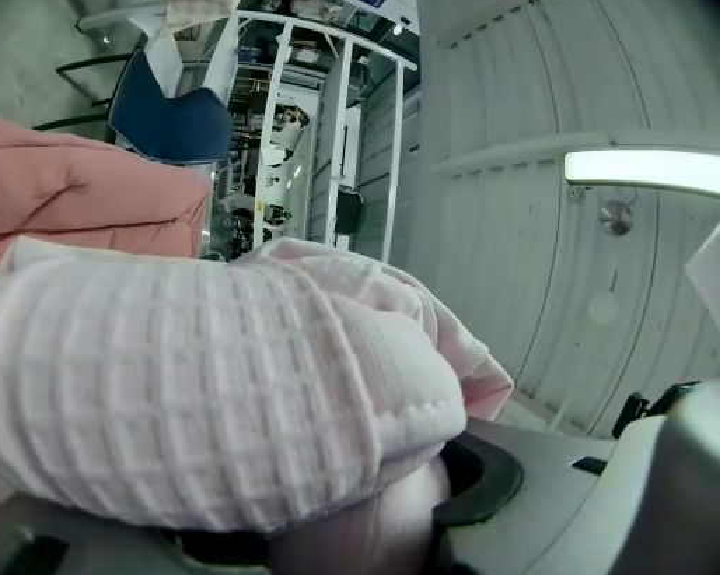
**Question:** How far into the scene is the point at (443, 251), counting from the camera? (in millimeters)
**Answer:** That's 2304 millimeters.

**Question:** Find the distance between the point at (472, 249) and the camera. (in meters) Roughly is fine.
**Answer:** The depth is 1.98 meters.

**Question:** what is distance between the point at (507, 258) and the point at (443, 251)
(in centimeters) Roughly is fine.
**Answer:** It comes to 75 centimeters.

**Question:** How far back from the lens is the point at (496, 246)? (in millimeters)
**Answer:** About 1751 millimeters from the camera.

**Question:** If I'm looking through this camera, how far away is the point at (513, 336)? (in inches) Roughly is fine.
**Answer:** Roughly 61 inches.

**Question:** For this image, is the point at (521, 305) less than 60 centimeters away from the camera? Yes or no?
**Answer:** no

